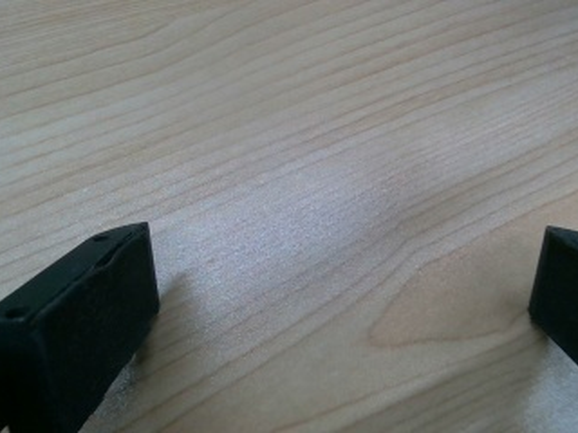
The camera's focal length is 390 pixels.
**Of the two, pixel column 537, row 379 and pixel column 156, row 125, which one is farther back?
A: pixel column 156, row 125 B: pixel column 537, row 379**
A

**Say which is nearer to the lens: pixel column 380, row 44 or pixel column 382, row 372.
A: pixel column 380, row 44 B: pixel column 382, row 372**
B

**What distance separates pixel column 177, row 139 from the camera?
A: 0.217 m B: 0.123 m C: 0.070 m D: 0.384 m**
B

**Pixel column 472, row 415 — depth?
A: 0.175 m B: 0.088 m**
B

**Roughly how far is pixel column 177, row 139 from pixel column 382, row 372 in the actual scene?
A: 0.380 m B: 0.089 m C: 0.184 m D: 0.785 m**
B

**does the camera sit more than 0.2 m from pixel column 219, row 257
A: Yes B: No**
B

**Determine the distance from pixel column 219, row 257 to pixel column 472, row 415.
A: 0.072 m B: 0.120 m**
A

